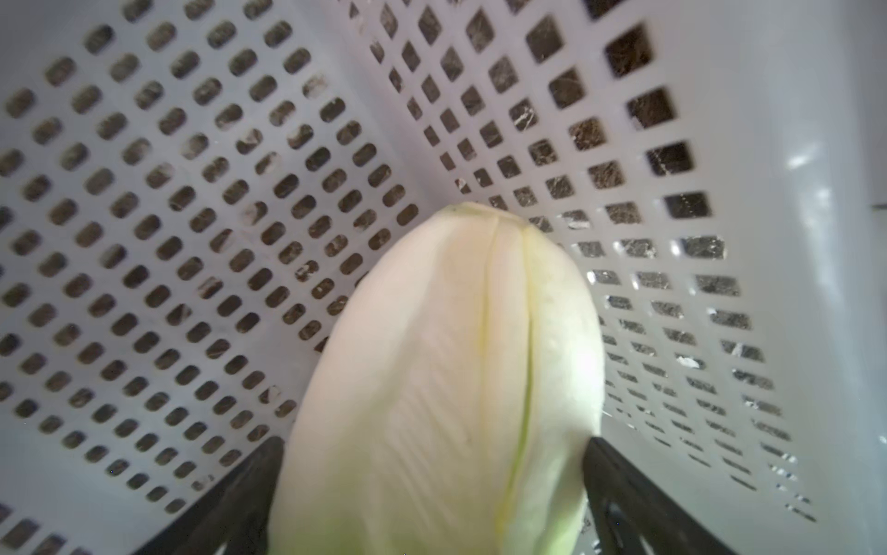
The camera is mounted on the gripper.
Is the white perforated basket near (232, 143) rightward of where the gripper currently is? Yes or no?
=> No.
Report fingertip-to-green-and-white cabbage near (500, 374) range.
=> Around 0.040m.
Compute the depth of the white perforated basket in camera coordinates.
=> Around 0.115m.
Up or down, in the image from the gripper's camera, to point the fingers at the white perforated basket?
=> Up.
